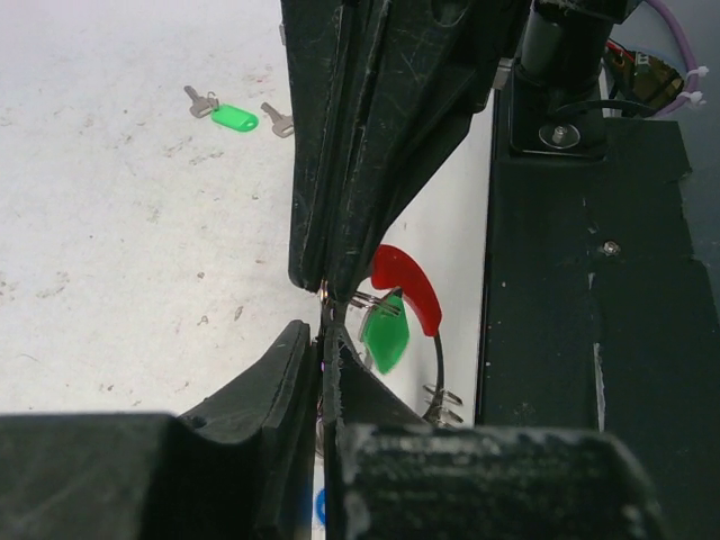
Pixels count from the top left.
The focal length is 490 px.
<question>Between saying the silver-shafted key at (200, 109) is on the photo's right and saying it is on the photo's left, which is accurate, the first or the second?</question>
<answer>the second</answer>
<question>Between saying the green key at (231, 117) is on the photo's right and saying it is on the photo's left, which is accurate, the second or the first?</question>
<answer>the second</answer>
